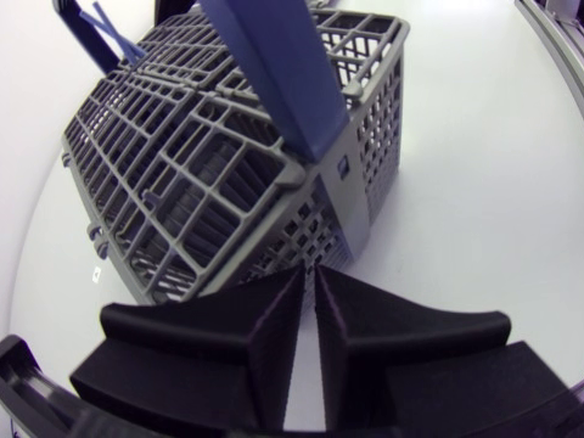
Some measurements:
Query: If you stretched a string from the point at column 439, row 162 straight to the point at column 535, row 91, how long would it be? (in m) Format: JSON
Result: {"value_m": 0.158}
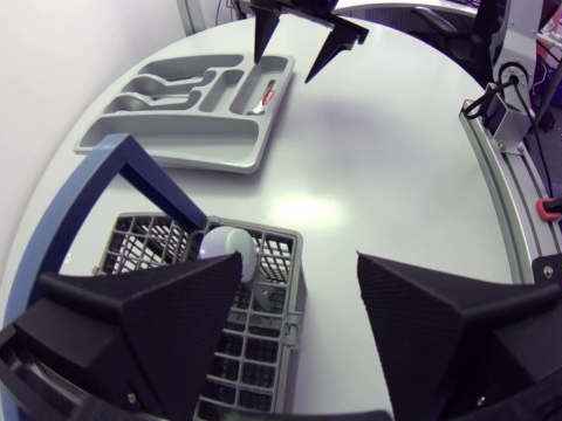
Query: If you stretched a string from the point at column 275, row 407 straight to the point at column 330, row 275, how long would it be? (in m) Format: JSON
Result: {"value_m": 0.165}
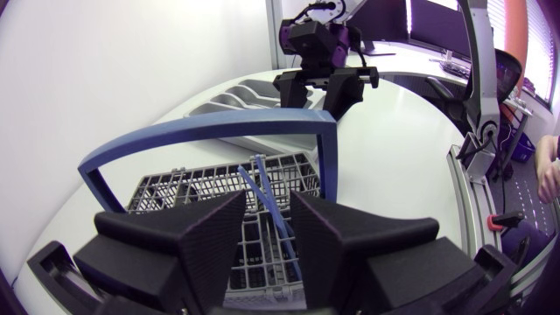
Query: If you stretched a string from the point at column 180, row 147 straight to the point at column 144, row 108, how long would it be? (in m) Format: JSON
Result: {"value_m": 0.272}
